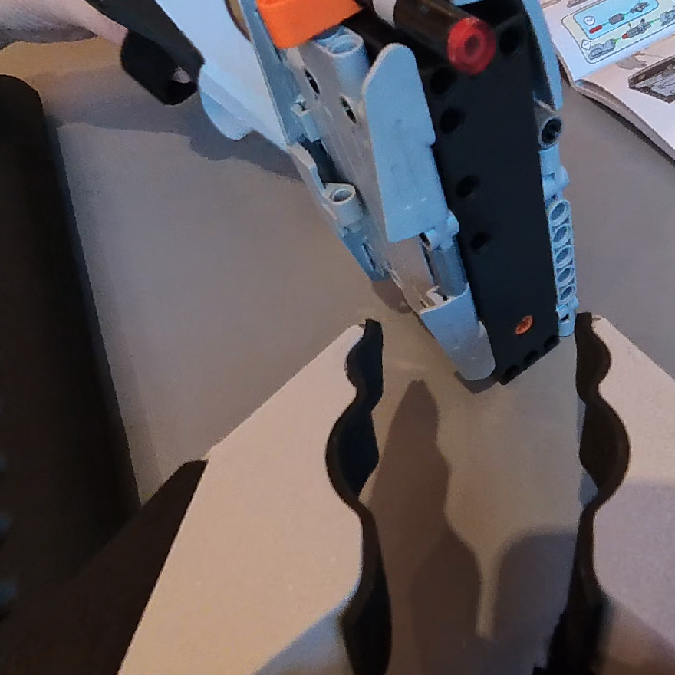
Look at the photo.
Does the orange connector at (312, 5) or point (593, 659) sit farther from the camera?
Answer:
The orange connector at (312, 5)
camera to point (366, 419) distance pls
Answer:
10.6 centimetres
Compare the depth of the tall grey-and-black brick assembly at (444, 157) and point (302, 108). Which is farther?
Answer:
Point (302, 108)
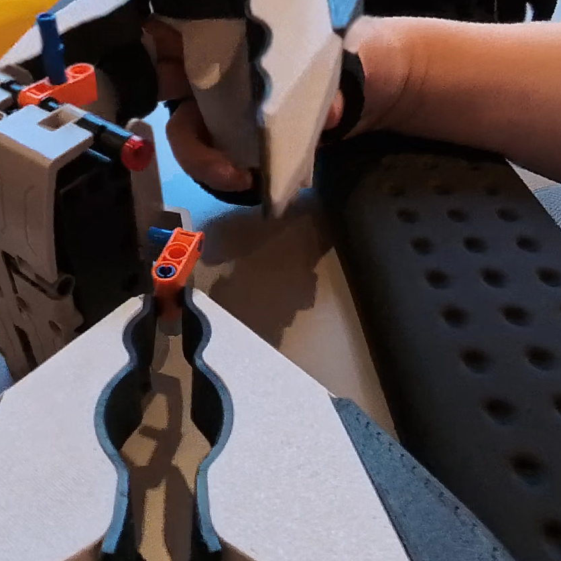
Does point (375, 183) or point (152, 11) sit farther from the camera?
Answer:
Point (375, 183)
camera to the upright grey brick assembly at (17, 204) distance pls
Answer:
12.8 centimetres
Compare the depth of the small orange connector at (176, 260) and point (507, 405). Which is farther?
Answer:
Point (507, 405)
